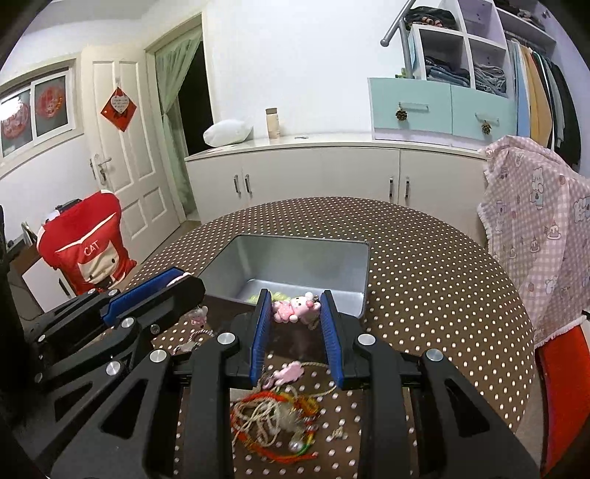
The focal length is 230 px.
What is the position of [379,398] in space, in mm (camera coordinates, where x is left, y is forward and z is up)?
(-23, 49, -44)

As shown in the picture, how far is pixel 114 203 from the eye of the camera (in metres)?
0.752

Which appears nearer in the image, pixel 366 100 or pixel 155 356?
pixel 155 356

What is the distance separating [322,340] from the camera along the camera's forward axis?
15.1cm

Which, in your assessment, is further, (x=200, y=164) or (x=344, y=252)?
(x=200, y=164)

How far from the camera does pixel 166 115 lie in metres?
1.770

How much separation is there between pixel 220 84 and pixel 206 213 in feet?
3.189

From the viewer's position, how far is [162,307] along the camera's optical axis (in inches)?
3.63

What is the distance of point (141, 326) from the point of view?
78 millimetres

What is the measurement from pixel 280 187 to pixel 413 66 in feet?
2.906

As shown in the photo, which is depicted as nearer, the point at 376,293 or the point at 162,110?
the point at 376,293

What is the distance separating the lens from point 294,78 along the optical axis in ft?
3.773

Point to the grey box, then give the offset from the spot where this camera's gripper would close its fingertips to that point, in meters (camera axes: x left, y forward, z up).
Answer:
[295,258], offset (0.000, 0.108, 0.018)

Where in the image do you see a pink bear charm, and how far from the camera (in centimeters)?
(297, 310), 11.7 centimeters

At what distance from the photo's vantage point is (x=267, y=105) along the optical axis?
4.277 ft

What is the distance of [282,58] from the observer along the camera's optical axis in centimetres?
109.5

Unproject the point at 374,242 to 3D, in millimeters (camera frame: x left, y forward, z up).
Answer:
(-117, 321, -3)

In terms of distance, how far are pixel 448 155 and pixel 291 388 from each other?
95.6cm

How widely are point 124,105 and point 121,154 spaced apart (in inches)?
17.94
